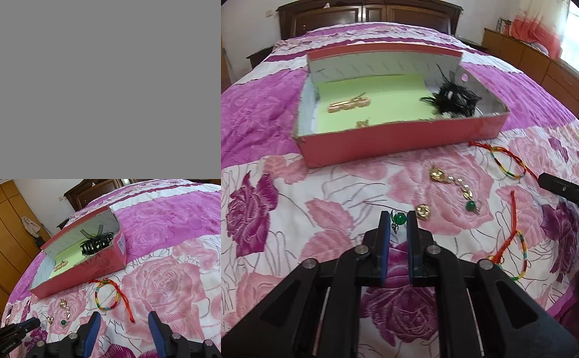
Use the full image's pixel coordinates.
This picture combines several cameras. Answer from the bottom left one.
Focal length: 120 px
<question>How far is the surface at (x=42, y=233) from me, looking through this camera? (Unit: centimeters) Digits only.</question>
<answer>213</answer>
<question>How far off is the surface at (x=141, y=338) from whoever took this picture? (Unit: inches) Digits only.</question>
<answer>4</answer>
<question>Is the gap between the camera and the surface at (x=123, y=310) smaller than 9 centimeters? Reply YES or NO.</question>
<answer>NO</answer>
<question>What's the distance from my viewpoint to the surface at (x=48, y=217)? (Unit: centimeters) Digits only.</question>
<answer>205</answer>
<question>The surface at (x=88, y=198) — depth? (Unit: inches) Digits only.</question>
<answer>66</answer>
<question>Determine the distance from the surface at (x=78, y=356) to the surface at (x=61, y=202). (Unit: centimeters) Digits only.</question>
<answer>243</answer>
